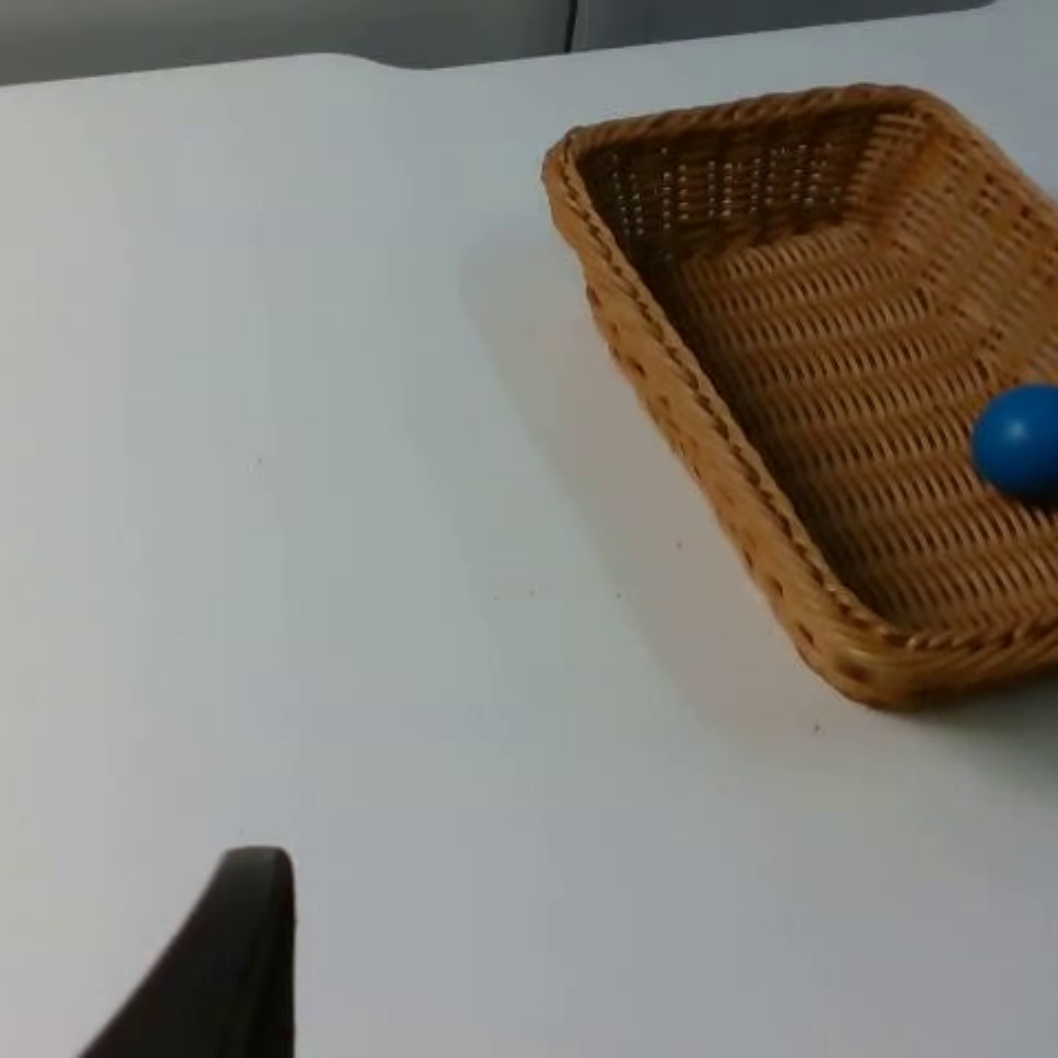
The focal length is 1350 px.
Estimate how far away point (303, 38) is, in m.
0.785
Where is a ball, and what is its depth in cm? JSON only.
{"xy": [1019, 441], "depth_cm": 51.6}
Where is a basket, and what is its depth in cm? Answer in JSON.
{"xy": [684, 397], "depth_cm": 49.4}
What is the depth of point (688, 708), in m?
0.467
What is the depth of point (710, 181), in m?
0.613
